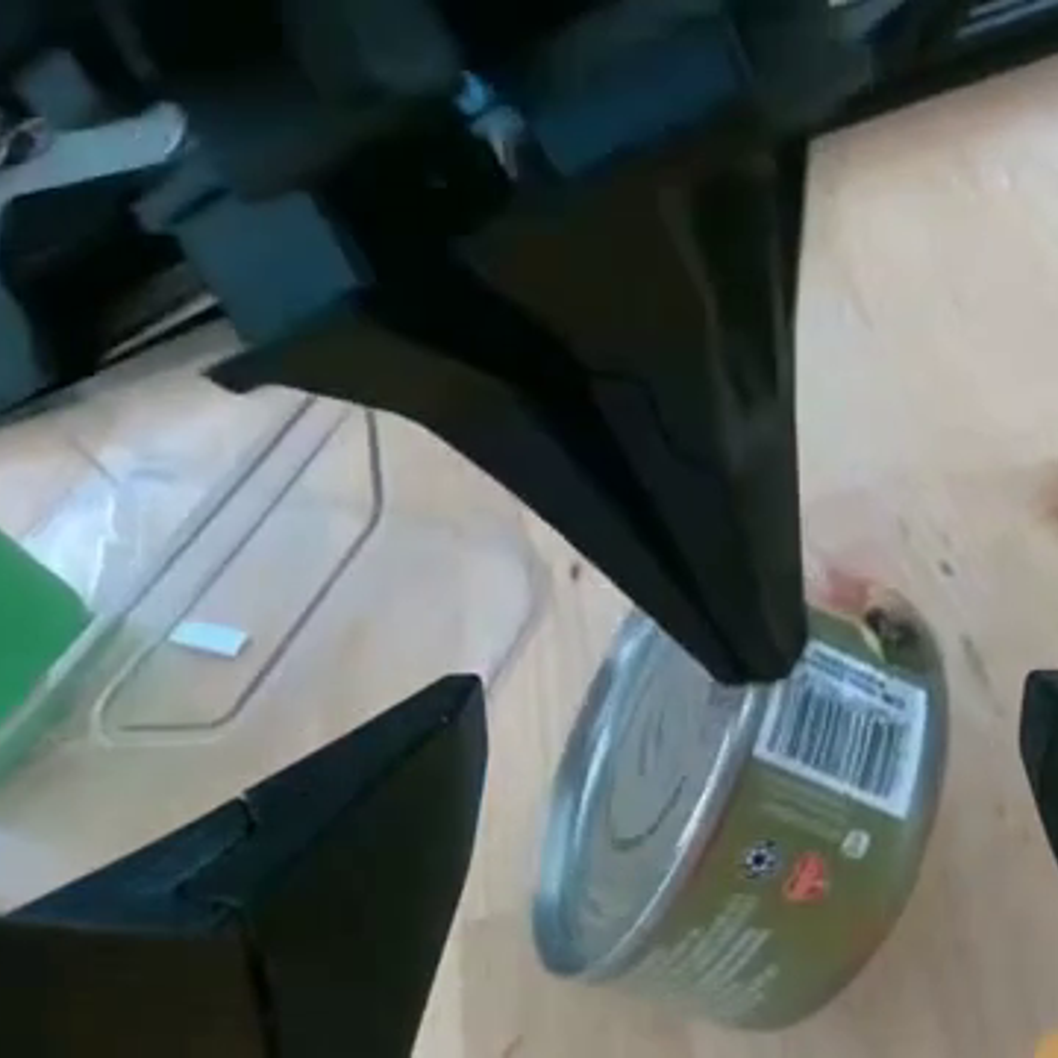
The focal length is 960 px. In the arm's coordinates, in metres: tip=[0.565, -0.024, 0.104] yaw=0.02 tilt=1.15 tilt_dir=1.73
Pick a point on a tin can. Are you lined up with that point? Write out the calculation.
Tin can: pixel (747, 794)
Spot straight below the gripper: (805, 830)
Error right in the image ≈ -0.006 m
Error up in the image ≈ 0.003 m
Image right, in the arm's axes = (cos(yaw), sin(yaw)) = (cos(0.02), sin(0.02)) = (1.000, 0.020)
Image up, in the arm's axes = (-sin(yaw), cos(yaw)) = (-0.020, 1.000)
Move = error right × image right + error up × image up = -0.006 × (1.000, 0.020) + 0.003 × (-0.020, 1.000) = (-0.006, 0.003) m
Goal = tip + move = (0.565, -0.024) + (-0.006, 0.003) = (0.559, -0.021) m
Distance to move = √((-0.006)² + 0.003²) = 0.007 m
Lined up (within 0.02 m)? 0.007 < 0.02, so yes
